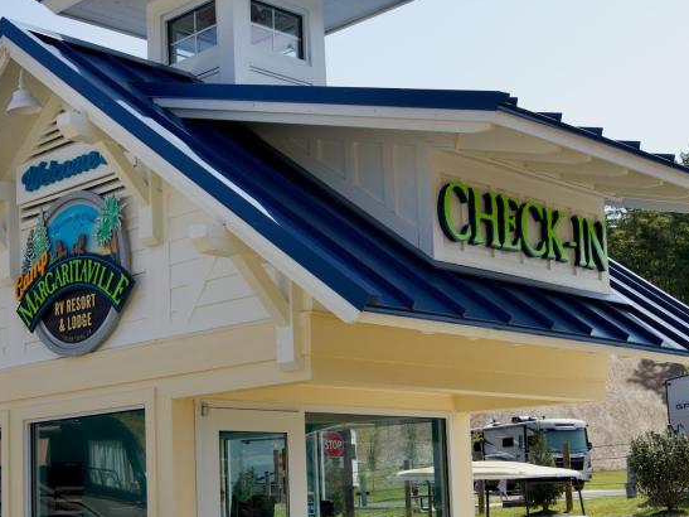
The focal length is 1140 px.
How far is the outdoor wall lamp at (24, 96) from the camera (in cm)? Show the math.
Edge pixels: (19, 71), (19, 115)
Real span ≈ 34.9 cm
Span in the image = 115 - 71 = 44 px
Depth = focal length · real span / span in the image = 1140 · 34.9 / 44 = 904.2 cm
